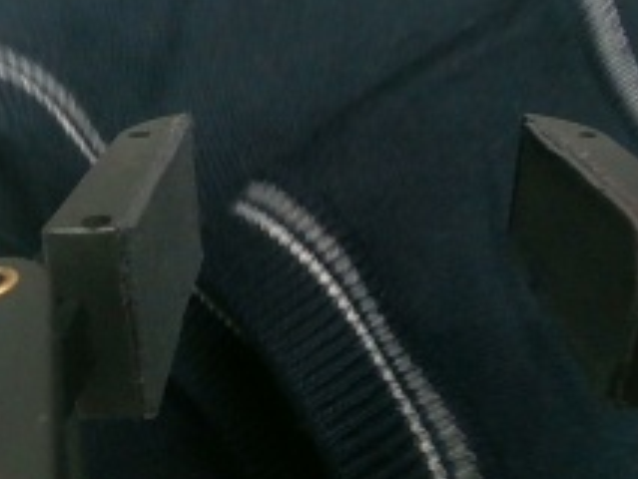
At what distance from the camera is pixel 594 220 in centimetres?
8.7

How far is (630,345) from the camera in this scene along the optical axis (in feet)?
0.26

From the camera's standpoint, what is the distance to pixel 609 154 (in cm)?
9.4

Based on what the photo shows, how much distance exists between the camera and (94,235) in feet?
0.25

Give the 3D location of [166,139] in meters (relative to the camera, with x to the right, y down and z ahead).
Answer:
(-0.024, -0.016, 0.101)

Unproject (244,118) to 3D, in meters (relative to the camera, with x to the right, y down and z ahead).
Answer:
(-0.019, -0.031, 0.162)

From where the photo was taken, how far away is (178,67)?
165mm

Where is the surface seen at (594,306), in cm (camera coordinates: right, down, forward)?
(3.7, 0.9, 8.7)

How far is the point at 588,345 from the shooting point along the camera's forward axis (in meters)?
0.09

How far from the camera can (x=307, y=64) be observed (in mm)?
170

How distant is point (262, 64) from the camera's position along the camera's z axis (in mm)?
168

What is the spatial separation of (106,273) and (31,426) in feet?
0.08

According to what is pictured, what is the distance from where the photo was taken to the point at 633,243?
0.255ft
